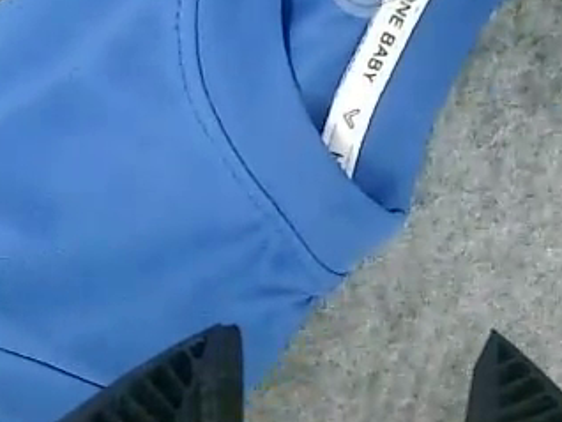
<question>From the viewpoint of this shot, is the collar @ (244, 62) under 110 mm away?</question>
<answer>nope</answer>
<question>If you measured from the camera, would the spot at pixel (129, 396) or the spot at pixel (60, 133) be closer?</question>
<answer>spot at pixel (129, 396)</answer>
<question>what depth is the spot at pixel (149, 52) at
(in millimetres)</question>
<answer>189</answer>
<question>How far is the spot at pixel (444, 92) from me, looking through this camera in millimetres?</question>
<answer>196</answer>
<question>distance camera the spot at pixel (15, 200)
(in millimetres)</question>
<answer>201</answer>
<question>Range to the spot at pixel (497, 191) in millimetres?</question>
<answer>205</answer>
